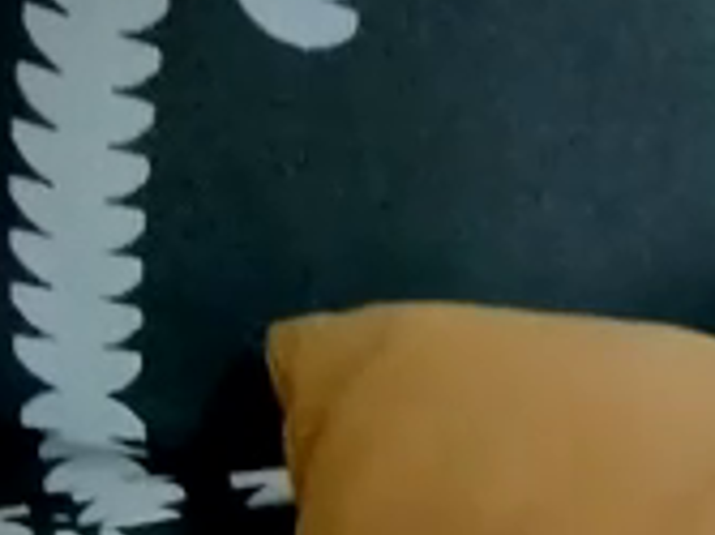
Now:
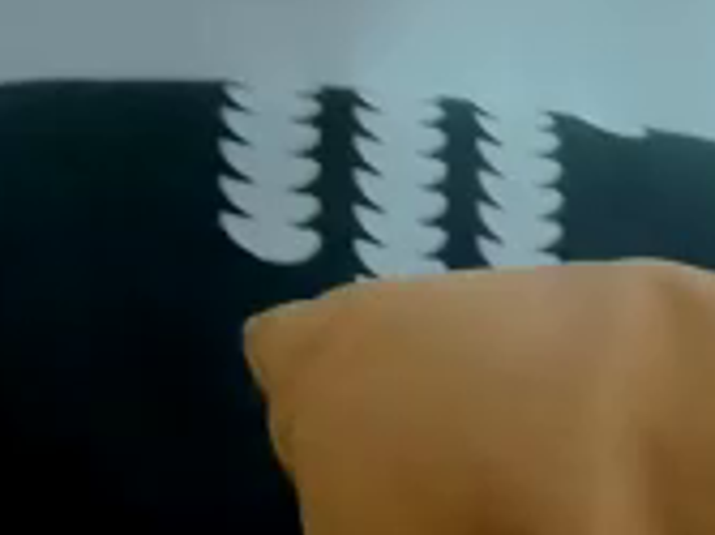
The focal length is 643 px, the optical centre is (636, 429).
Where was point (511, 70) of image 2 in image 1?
out of view
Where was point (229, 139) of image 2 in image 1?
out of view
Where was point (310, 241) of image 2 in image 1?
out of view
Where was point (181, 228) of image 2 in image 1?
out of view
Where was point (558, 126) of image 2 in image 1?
out of view
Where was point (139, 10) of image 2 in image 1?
out of view
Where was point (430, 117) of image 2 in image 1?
out of view
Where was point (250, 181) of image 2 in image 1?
out of view
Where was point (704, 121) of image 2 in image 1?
out of view
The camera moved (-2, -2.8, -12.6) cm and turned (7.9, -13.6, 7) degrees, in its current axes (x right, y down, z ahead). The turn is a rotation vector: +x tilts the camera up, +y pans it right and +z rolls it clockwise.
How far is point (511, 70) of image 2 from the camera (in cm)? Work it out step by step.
In image 1: out of view, so can't triangulate
Estimated depth ≈ 36.0 cm
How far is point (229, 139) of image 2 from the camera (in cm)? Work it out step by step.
In image 1: out of view, so can't triangulate
Estimated depth ≈ 26.8 cm
